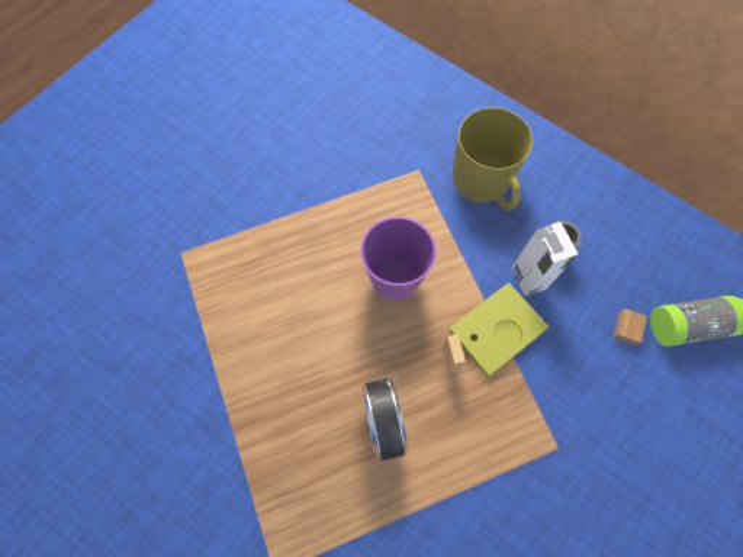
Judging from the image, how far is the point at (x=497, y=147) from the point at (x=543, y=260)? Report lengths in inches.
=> 8.5
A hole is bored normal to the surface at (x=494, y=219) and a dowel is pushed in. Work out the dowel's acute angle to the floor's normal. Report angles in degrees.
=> 0
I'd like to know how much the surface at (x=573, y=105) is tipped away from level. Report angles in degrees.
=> 90
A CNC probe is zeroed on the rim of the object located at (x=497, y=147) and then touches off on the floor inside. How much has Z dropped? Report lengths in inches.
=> 3.5
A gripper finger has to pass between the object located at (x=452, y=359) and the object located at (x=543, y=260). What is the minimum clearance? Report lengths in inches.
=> 4.6
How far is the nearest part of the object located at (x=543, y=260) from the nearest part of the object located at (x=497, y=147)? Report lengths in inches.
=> 2.4
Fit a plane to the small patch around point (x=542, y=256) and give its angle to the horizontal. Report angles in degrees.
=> 89
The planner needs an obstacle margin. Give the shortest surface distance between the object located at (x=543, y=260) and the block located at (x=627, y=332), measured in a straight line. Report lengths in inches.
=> 3.7
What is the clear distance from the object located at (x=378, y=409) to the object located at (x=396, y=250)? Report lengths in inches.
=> 3.9
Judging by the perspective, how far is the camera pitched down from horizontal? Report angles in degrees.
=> 69
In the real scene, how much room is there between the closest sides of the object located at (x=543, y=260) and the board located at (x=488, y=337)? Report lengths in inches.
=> 0.4
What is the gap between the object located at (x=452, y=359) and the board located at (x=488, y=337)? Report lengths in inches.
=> 0.3
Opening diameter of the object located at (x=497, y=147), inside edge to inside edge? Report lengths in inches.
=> 3.5
